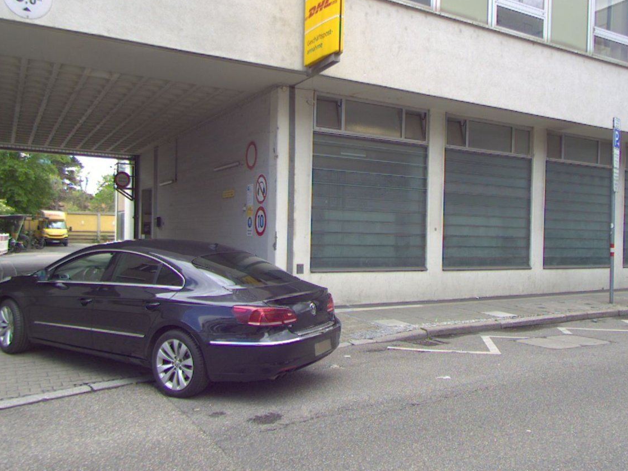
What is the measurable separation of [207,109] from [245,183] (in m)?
2.68

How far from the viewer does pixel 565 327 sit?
955 cm

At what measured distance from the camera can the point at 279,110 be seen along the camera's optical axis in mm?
10389

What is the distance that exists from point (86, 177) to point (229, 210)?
193ft

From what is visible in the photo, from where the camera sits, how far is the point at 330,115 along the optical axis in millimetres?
11063

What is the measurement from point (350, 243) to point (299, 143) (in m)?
2.26

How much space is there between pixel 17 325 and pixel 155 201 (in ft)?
38.6

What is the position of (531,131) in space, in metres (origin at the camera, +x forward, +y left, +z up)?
(13.87, -5.41, 2.51)

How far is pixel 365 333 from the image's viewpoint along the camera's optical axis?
27.7 feet

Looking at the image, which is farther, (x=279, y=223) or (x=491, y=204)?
(x=491, y=204)

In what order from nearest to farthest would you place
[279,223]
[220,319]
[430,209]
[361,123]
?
[220,319] → [279,223] → [361,123] → [430,209]

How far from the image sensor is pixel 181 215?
15475mm

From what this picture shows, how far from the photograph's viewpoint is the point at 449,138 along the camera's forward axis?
41.8ft

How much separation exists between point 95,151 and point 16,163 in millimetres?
25024

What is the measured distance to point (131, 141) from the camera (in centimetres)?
1801

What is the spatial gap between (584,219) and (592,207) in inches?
14.7

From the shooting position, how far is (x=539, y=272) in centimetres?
1412

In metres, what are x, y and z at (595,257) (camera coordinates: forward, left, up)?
(15.41, -7.80, -0.58)

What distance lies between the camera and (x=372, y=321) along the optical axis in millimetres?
8939

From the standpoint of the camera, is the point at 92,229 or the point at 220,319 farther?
the point at 92,229

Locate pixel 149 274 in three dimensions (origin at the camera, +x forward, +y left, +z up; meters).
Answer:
(5.61, 1.68, -0.38)

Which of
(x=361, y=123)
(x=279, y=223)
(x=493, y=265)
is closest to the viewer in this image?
(x=279, y=223)
